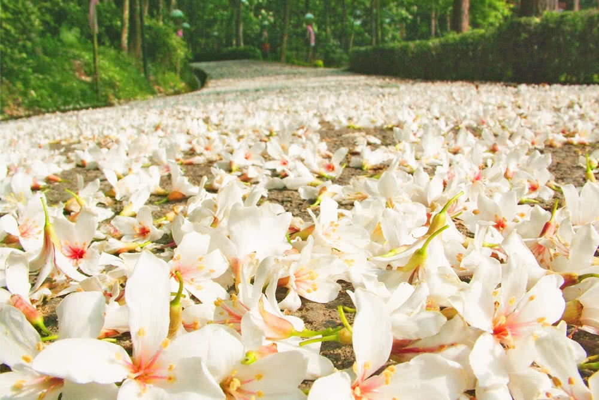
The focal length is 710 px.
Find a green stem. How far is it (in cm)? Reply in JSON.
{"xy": [315, 332], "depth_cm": 17.4}
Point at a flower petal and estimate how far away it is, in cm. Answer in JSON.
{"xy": [148, 304], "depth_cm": 17.1}
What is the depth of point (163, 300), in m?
0.172
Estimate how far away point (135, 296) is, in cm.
17.1
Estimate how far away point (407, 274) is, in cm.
18.2
